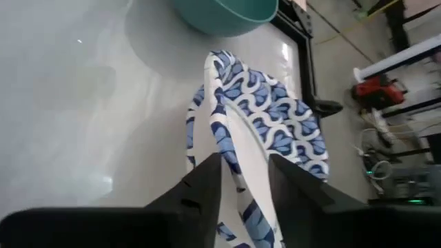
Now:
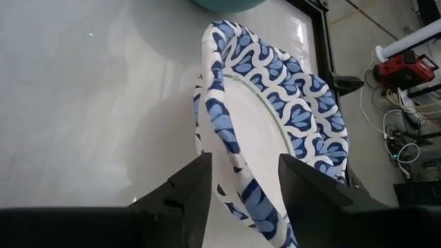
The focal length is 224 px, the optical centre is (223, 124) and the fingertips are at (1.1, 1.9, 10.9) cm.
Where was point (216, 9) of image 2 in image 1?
[209, 33]
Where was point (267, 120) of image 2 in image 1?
[252, 144]
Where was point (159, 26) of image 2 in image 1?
[152, 42]
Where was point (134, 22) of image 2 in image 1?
[126, 33]
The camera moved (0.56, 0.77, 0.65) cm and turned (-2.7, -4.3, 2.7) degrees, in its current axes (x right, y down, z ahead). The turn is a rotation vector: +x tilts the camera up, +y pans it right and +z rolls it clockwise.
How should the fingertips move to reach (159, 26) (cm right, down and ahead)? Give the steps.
In image 1: (152, 42)
Lens distortion: small
With the camera's turn undone = (152, 42) rotated by (2.7, 4.3, -2.7) degrees = (165, 35)
Shift in y = 35 − 26 = 9 px, too small to triangulate
Depth by eye ≈ 22.9 cm
Right of the camera = (x − centre x) × depth ÷ focal length = (159 − 223) × 22.9 ÷ 224 = -6.5 cm
Down from the camera = (y − centre y) × depth ÷ focal length = (26 − 124) × 22.9 ÷ 224 = -10.0 cm
Offset = (right, down, depth) − fingertips = (-6.5, -10.0, 22.9) − (1.1, 1.9, 10.9) = (-7.6, -11.9, 12.0) cm
Would closing now pinch that exact spot? no
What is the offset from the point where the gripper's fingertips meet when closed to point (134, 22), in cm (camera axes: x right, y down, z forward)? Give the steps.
In image 1: (126, 33)
Lens distortion: small
With the camera's turn undone = (126, 33) rotated by (2.7, 4.3, -2.7) degrees = (139, 28)
Shift in y = 28 − 22 = 6 px, too small to triangulate
Depth by eye ≈ 21.5 cm
Right of the camera ≈ -8.7 cm
Down from the camera ≈ -9.9 cm
Offset = (right, down, depth) − fingertips = (-8.7, -9.9, 21.5) − (1.1, 1.9, 10.9) = (-9.8, -11.8, 10.6) cm
Would closing now pinch that exact spot? no
